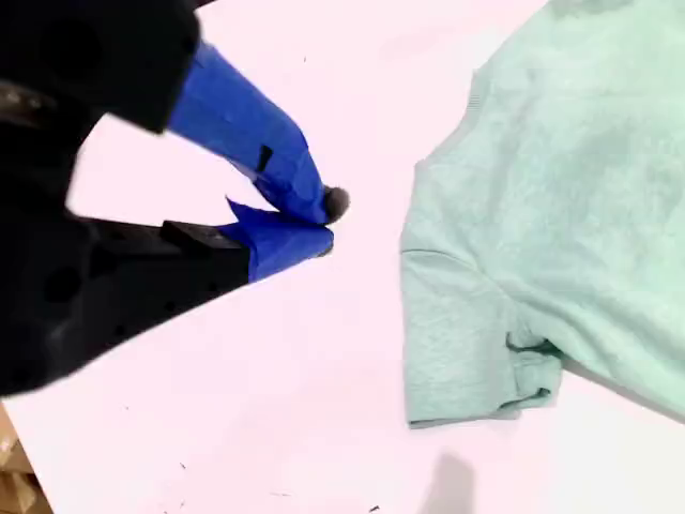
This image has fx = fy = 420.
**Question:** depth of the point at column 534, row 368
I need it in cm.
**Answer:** 15 cm

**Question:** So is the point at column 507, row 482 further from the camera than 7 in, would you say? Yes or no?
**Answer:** no

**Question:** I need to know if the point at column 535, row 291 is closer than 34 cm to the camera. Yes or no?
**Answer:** yes

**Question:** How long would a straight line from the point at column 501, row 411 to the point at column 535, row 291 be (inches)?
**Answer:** 2 in

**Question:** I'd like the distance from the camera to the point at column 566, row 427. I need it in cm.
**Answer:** 14 cm

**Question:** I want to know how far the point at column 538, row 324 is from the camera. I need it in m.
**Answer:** 0.15 m

